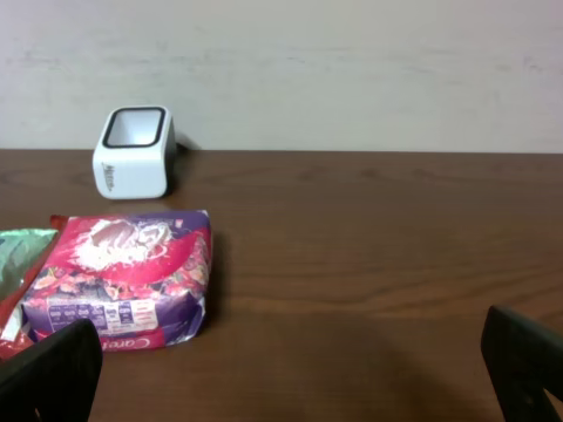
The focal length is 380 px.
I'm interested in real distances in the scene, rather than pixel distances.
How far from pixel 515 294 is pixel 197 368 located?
0.278m

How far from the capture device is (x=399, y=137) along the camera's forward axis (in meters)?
0.594

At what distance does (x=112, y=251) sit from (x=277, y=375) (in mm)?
158

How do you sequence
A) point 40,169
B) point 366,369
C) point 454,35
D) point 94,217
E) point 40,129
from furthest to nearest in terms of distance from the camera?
1. point 40,129
2. point 40,169
3. point 454,35
4. point 94,217
5. point 366,369

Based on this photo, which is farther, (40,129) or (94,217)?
(40,129)

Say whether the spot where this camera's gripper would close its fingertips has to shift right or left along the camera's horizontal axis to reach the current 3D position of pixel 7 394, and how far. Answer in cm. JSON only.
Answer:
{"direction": "left", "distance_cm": 4.7}

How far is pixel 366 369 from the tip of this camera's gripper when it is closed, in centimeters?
20.5

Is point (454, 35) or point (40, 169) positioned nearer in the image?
point (454, 35)

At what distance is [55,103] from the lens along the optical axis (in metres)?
0.589

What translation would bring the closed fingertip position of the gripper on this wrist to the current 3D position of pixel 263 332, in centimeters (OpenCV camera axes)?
(-1.5, 6.3, 20.9)

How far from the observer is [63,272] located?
0.929 feet

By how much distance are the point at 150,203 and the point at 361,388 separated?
1.105ft

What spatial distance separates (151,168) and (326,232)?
226mm

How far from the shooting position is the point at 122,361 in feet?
0.927

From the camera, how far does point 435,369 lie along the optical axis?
273 mm

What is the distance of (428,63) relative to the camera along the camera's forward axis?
0.535 metres

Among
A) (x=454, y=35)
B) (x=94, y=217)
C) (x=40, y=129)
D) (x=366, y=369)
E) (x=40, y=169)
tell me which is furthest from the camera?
(x=40, y=129)

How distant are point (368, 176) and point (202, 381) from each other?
36.3 cm

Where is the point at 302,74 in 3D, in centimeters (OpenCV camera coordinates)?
(3.0, -19.8, 55.0)

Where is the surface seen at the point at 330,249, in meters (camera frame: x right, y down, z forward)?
(0.050, 0.039, 0.394)

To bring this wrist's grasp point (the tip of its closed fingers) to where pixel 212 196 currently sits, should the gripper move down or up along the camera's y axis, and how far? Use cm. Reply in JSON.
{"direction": "up", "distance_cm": 5.3}

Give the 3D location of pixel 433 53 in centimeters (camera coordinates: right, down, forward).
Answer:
(21.3, -22.1, 52.8)

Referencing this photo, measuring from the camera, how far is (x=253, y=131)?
0.600 meters

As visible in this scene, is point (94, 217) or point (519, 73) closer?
point (94, 217)

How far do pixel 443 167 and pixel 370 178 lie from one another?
12.2 cm

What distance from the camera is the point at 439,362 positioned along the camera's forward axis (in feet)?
0.911

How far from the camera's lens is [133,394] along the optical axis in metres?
0.260
